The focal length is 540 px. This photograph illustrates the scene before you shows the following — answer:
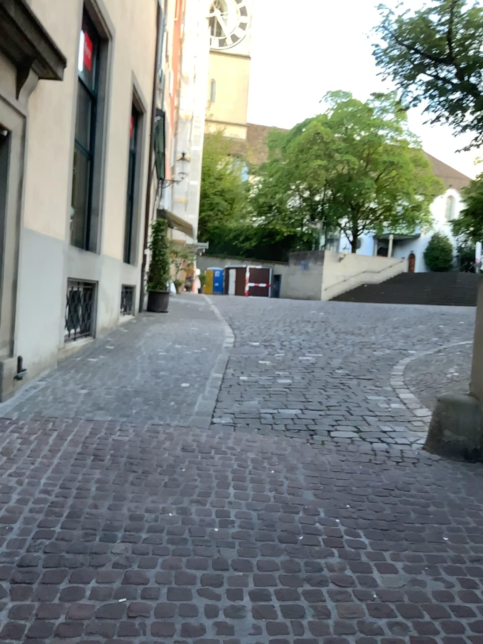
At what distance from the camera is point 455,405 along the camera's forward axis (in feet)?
13.2

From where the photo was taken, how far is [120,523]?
2.79 meters

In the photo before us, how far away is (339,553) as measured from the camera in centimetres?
263

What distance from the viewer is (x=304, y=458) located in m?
3.94

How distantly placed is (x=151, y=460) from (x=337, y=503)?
4.21ft

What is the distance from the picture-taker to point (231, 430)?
450 cm

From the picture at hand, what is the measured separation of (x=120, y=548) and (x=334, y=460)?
1.86m

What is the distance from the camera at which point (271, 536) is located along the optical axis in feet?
9.07

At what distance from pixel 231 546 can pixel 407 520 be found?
1049 millimetres

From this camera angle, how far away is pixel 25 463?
3.48 meters

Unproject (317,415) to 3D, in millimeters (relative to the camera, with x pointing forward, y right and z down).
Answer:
(4867, 692, 906)

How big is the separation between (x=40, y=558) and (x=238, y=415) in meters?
2.59

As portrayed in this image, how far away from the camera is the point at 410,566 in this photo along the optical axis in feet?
8.36

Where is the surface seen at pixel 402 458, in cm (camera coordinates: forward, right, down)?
(402, 121, 107)

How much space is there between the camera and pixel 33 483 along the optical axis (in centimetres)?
319

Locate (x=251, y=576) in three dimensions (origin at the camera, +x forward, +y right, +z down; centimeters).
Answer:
(239, 5, 116)
